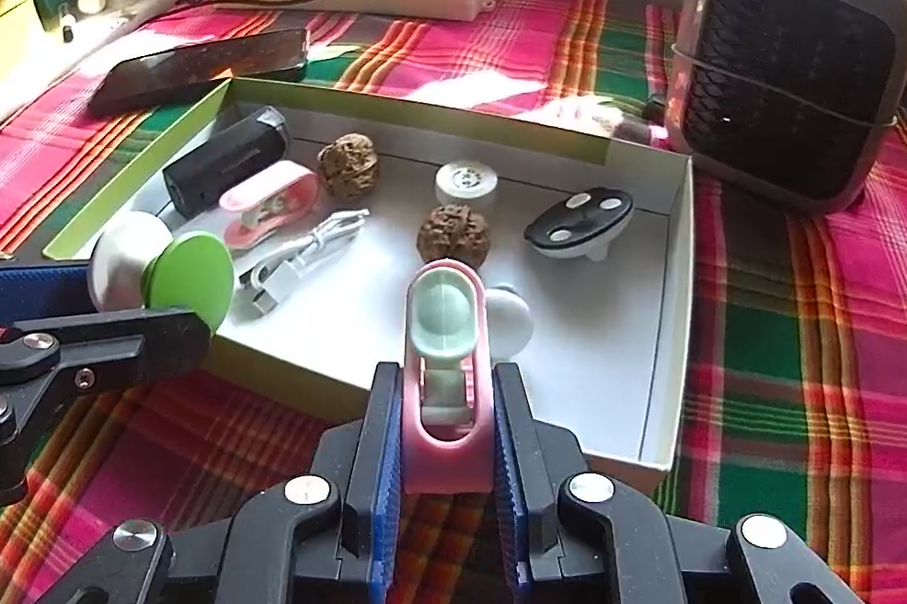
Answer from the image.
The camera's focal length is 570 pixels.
Query: Does a 2in opening suffice to grasp the pink clip at pixel (283, 191) across its width?
Result: Yep
Query: So how long's the pink clip at pixel (283, 191), in inches?
Result: 1.8
